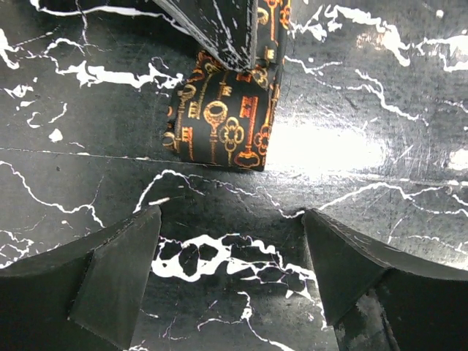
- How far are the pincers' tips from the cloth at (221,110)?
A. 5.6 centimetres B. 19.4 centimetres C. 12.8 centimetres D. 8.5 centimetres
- A
